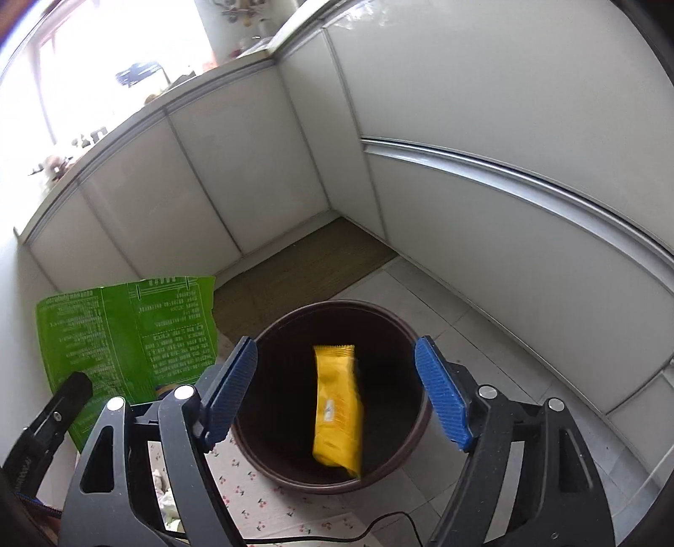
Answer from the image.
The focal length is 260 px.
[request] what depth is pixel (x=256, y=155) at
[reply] Pixel (x=256, y=155) sits about 0.795 meters away.
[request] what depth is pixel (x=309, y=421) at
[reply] Pixel (x=309, y=421) sits about 0.425 meters away.
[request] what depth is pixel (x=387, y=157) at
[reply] Pixel (x=387, y=157) sits about 0.503 meters away.
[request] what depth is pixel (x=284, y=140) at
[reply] Pixel (x=284, y=140) sits about 0.808 meters away.
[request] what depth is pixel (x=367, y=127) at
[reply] Pixel (x=367, y=127) sits about 0.496 meters away.
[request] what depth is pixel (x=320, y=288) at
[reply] Pixel (x=320, y=288) sits about 0.827 meters away.
